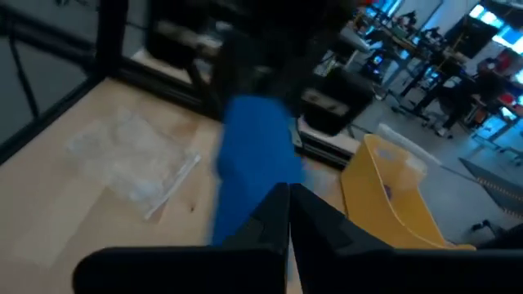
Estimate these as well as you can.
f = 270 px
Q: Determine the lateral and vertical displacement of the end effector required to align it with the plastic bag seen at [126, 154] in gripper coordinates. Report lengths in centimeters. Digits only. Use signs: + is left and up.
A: 23.1, -10.2
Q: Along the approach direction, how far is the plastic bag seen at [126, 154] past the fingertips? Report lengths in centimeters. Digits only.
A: 29.3
